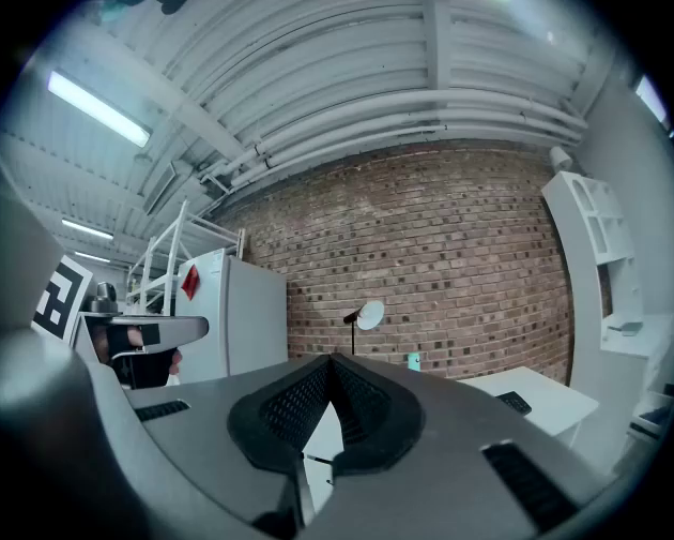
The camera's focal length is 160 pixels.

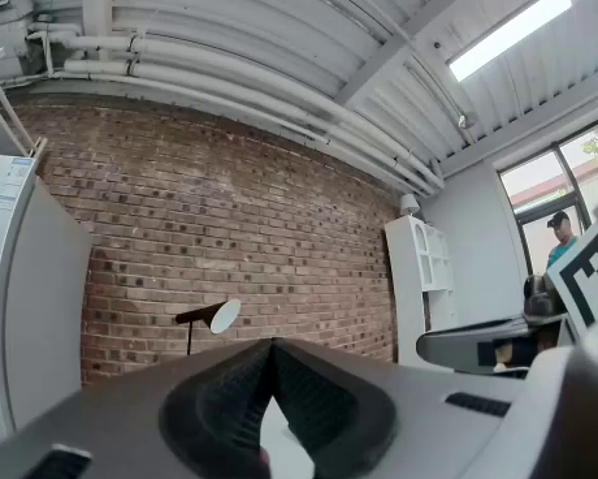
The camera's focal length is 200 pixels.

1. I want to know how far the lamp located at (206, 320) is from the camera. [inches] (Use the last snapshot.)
24.0 inches
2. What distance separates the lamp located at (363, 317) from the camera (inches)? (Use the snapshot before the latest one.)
27.5 inches
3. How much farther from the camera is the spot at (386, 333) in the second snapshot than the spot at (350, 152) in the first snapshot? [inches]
12.4 inches
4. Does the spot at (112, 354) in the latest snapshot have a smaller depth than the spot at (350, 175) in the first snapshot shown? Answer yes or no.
Yes
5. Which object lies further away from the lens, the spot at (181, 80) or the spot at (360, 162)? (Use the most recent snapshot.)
The spot at (360, 162)
